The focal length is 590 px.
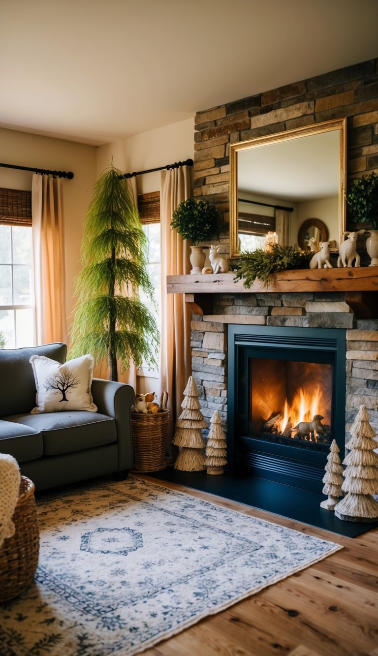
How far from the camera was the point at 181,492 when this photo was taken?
12.4 ft

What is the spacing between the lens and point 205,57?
3453 millimetres

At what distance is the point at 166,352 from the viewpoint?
4.77m

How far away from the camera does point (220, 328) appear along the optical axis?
434 cm

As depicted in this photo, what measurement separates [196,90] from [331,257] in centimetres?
148

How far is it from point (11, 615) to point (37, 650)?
0.92ft

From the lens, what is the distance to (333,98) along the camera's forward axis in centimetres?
366

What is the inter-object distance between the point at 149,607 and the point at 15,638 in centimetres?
52

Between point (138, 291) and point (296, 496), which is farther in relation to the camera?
point (138, 291)

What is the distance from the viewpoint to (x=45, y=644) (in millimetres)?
2111

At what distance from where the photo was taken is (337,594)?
2463mm

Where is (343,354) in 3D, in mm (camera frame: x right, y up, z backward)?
(946, -163, -3619)

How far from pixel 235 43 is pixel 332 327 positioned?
174 cm

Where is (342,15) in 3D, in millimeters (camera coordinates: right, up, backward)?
(765, 1557, -2936)

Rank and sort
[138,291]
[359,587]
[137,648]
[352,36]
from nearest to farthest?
1. [137,648]
2. [359,587]
3. [352,36]
4. [138,291]

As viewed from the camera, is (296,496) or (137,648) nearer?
(137,648)

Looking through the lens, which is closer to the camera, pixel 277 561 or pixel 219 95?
pixel 277 561

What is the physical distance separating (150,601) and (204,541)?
64cm

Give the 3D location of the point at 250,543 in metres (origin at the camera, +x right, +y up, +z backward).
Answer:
(0.31, -1.08, -2.97)

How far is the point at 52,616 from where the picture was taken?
7.54 feet

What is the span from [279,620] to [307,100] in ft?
9.99

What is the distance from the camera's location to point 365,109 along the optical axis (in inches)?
138

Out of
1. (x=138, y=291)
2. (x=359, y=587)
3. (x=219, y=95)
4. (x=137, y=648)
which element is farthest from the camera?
(x=138, y=291)
